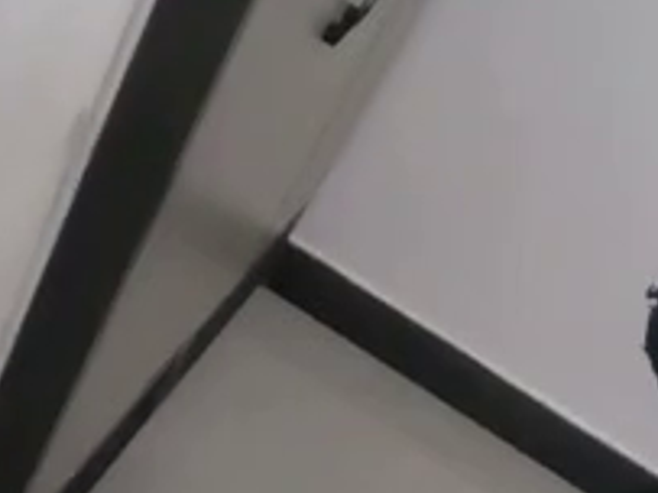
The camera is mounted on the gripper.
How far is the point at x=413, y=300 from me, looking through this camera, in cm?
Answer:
Its depth is about 120.6 cm.
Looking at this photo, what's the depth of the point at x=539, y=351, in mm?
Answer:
1201 mm or so.
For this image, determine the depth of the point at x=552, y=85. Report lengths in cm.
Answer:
Looks like 107.8 cm.
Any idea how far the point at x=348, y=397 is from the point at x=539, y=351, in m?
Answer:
Around 0.215 m.
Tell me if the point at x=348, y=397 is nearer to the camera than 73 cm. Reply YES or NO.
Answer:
NO
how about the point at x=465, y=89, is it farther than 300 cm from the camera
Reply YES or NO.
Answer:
NO
